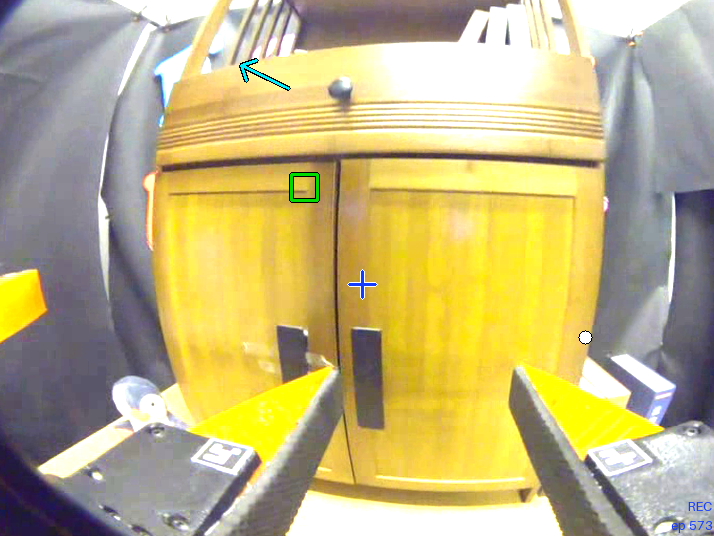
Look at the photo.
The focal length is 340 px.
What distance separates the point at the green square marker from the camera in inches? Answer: 13.1
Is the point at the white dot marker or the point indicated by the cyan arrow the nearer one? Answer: point at the white dot marker
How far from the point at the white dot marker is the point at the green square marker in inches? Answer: 13.6
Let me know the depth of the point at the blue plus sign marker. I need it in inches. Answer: 13.1
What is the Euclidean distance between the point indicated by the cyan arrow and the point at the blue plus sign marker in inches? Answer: 13.6
